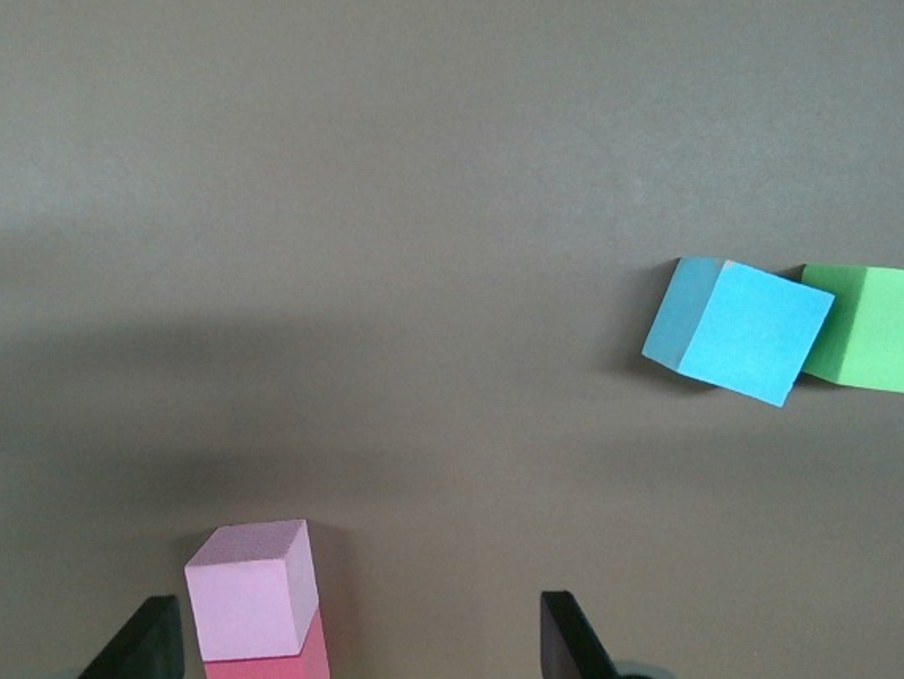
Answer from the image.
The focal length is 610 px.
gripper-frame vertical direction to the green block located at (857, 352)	up
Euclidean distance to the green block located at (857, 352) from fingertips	286 mm
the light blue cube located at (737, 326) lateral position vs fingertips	right 181 mm
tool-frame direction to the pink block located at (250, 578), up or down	down
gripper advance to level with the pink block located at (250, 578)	176 mm
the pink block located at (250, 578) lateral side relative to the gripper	left
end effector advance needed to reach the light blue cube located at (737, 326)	149 mm
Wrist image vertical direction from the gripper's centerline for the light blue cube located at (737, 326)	up
